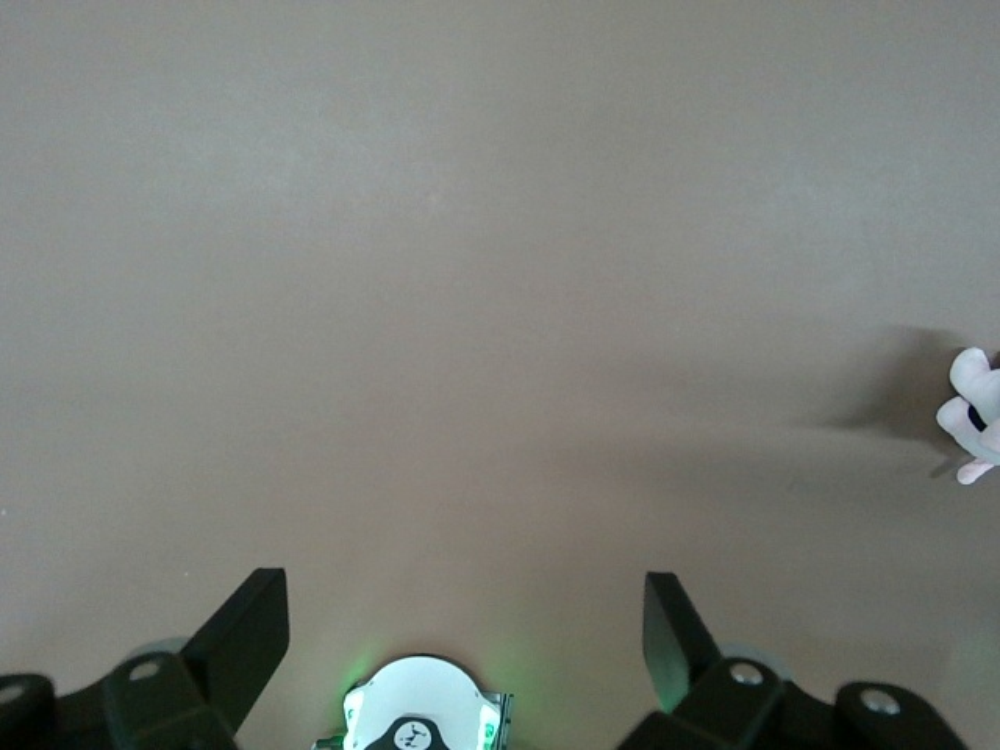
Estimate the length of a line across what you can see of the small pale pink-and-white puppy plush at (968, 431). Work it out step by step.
Physical span ≈ 14.2 cm
Endpoints: (968, 349), (968, 483)
Apparent span = 483 − 349 = 134 px
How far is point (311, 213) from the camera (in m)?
0.60
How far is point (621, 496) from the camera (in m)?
0.66
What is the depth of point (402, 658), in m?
0.70
